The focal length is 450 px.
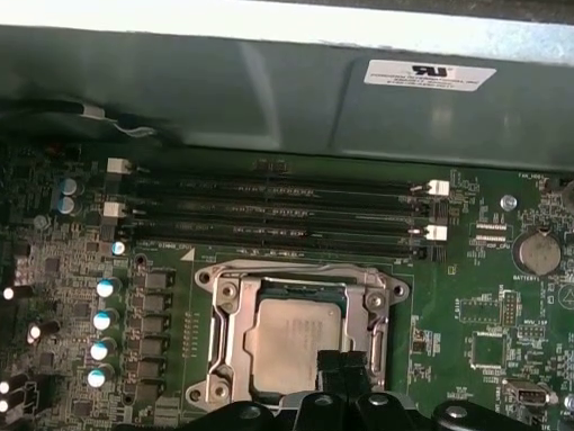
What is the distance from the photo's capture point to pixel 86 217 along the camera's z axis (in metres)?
0.22

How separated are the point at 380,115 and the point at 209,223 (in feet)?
0.35

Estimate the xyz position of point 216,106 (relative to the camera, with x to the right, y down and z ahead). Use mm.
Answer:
(-26, -40, 166)

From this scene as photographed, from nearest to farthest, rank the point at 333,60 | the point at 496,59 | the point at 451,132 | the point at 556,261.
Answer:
the point at 496,59
the point at 333,60
the point at 451,132
the point at 556,261

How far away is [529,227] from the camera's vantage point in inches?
8.39

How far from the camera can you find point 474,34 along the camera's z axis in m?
0.07

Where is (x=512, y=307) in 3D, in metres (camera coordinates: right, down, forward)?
(0.110, 0.045, 0.212)

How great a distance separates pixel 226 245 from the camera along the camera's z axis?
219 mm

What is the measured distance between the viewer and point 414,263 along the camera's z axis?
21.5 cm

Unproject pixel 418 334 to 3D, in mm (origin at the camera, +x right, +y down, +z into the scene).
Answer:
(63, 58, 214)

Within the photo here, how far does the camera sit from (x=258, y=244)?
0.709ft

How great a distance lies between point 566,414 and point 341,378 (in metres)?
0.15

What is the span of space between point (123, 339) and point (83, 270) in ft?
0.13

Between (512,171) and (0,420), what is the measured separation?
272mm

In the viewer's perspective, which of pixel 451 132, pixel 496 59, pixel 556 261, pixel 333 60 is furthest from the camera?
pixel 556 261

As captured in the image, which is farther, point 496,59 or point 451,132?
point 451,132

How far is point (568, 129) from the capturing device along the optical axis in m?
0.15

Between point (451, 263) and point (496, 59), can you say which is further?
point (451, 263)

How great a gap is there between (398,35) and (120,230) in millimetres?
171

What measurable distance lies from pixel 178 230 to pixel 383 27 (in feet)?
0.55

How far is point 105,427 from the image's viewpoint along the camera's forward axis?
219 mm

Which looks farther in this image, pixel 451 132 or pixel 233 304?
pixel 233 304

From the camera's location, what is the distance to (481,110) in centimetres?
13.3
